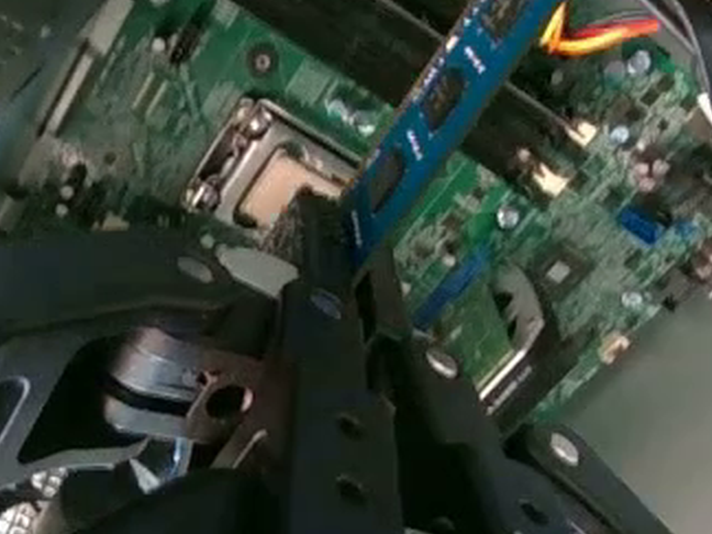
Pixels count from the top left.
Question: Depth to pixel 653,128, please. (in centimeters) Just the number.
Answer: 33.9

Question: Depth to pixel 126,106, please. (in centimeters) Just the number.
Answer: 32.4

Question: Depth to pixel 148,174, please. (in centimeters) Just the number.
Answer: 33.7

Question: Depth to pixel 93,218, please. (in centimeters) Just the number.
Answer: 34.4

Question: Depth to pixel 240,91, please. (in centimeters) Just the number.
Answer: 32.3

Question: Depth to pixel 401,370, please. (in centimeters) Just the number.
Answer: 12.7

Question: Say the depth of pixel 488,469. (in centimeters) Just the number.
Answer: 10.3

